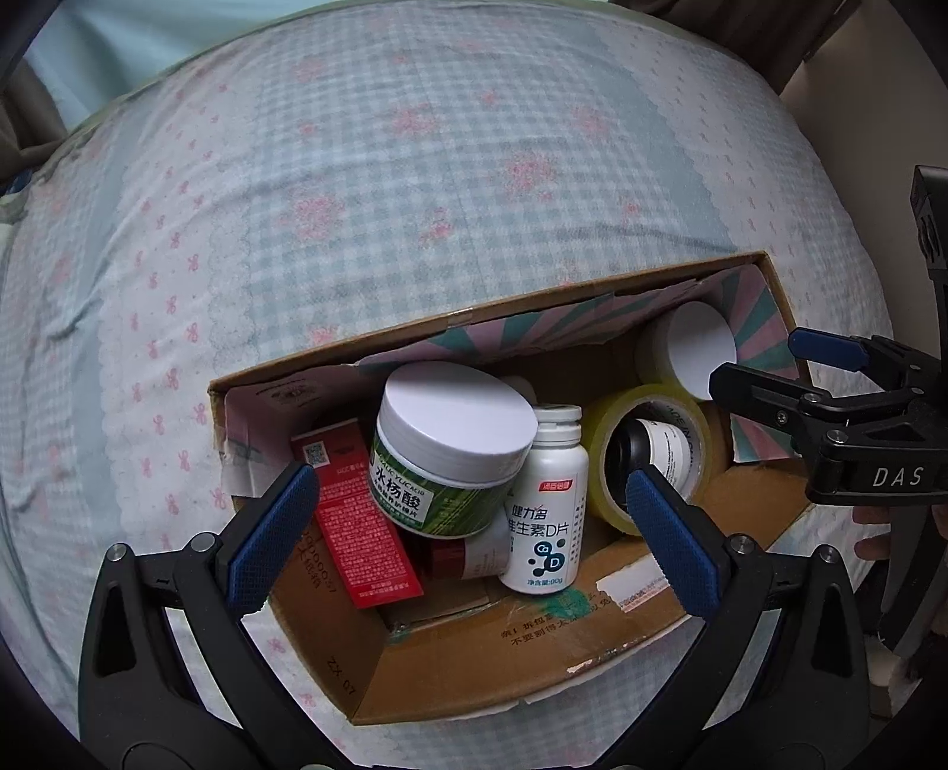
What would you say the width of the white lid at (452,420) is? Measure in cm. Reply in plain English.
From the image, the width of the white lid at (452,420) is estimated at 6.1 cm.
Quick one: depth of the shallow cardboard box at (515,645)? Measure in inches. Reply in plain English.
In this image, the depth of the shallow cardboard box at (515,645) is roughly 5.7 in.
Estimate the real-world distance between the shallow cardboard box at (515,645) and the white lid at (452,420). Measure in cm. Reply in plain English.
A string stretched from the shallow cardboard box at (515,645) to the white lid at (452,420) would measure 12.6 cm.
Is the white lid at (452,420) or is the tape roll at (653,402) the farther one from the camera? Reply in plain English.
Depth comparison of the white lid at (452,420) and the tape roll at (653,402): the farther is the tape roll.
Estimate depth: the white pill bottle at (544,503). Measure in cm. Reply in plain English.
From the viewpoint of this photo, the white pill bottle at (544,503) is 16.9 cm away.
